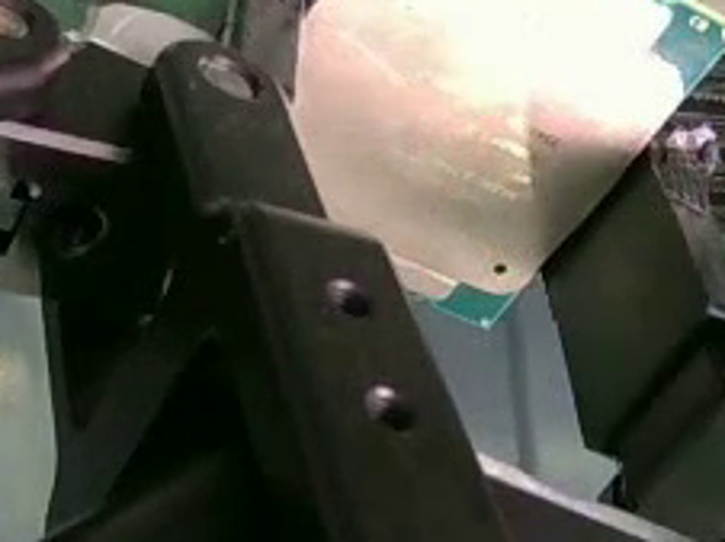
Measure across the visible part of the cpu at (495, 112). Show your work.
True size ~ 4.2 cm
Endpoints: (307, 3), (615, 182)
Size in pixels = sqrt((615 - 307)**2 + (182 - 3)**2) = 356 px
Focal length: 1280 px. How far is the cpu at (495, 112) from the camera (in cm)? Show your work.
Distance from the camera = focal length * true size / size in pixels = 1280 * 4.2 / 356 = 15.1 cm
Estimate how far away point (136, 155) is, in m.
0.115
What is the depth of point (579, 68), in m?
0.144
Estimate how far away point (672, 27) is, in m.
0.142
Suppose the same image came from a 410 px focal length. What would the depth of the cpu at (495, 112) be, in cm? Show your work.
Distance from the camera = focal length * true size / size in pixels = 410 * 4.2 / 356 = 4.8 cm
